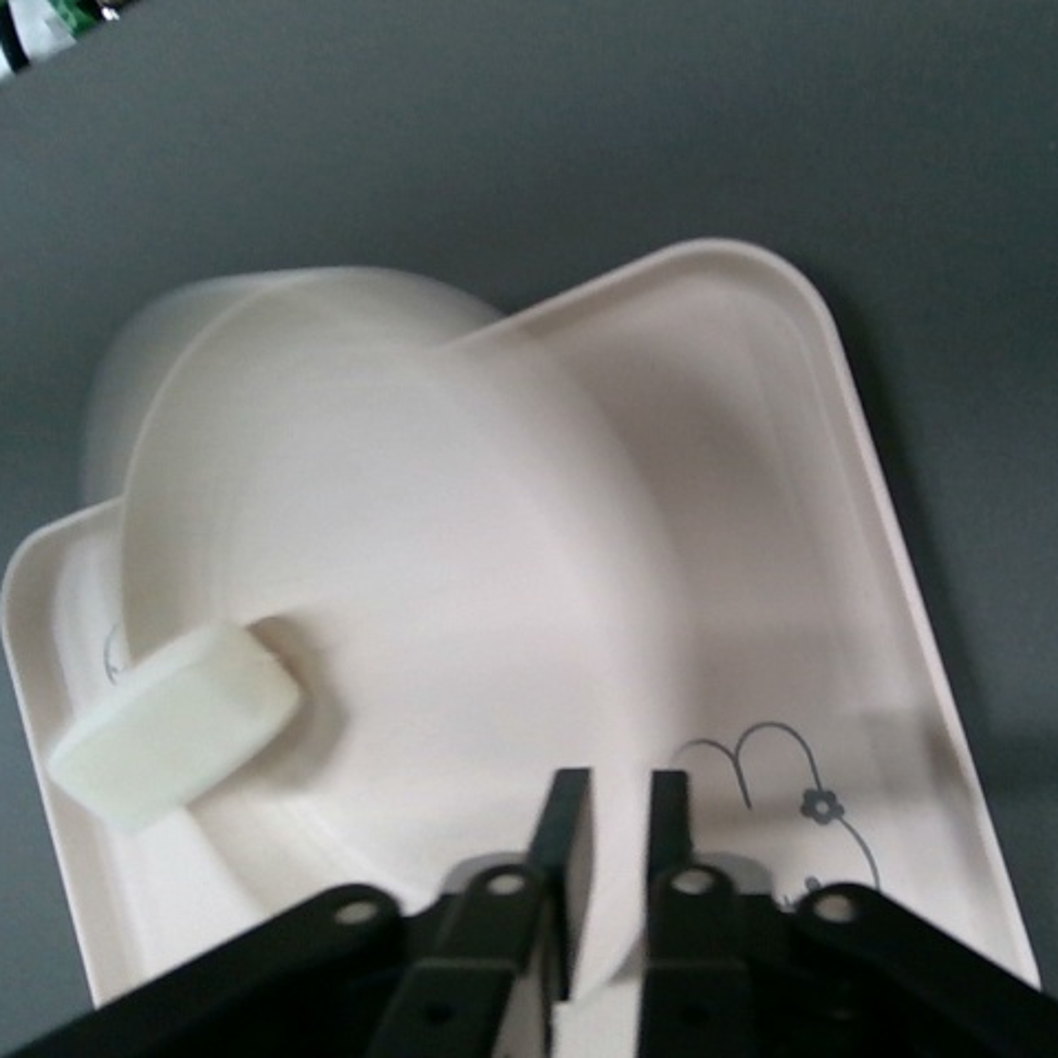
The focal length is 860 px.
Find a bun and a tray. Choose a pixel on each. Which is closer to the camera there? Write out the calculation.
Bun: at (175, 724), depth ≈ 24.7 cm
Tray: at (871, 574), depth ≈ 21.5 cm
Comparison: 21.5 < 24.7
Closer to the camera: tray
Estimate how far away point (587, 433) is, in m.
0.237
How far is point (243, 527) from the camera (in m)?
0.269
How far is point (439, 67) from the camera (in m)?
0.253
